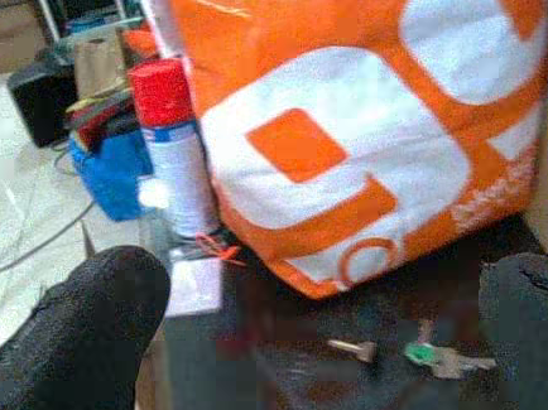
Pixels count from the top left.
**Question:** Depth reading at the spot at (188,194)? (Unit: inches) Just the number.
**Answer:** 21.5

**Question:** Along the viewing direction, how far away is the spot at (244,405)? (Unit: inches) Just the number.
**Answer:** 15.3

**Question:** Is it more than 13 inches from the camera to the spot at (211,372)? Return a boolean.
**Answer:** true

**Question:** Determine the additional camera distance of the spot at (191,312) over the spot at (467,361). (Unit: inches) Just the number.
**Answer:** 3.9

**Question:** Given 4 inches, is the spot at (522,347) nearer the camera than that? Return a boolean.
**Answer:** true

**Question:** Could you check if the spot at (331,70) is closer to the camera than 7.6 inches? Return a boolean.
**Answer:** false

